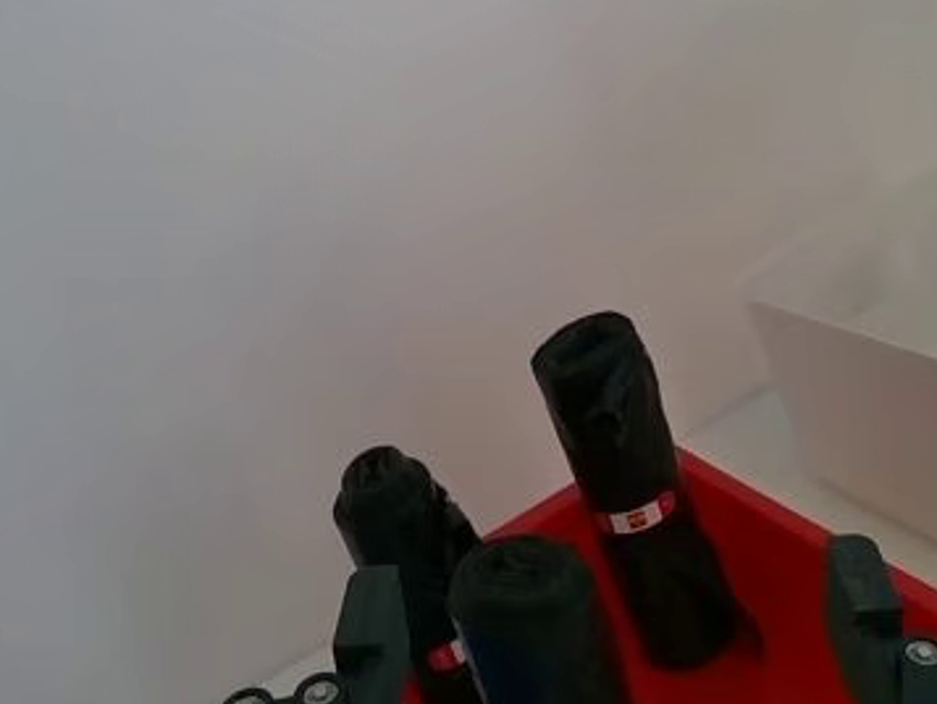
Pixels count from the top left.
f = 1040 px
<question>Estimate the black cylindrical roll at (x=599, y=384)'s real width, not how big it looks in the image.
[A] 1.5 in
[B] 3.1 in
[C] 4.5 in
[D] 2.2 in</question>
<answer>A</answer>
